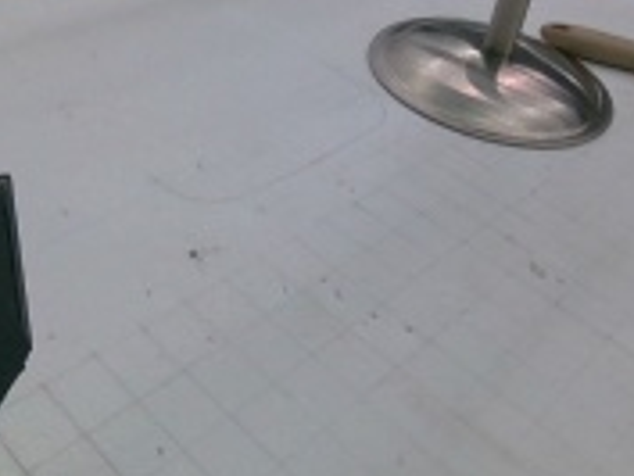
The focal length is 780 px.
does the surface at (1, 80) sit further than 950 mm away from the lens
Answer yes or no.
No.

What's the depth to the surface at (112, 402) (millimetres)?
256 mm.

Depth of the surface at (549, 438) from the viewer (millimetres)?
275 mm.

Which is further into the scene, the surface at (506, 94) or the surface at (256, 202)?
The surface at (506, 94).

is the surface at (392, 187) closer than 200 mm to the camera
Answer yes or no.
No.

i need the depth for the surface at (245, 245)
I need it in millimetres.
322 mm.

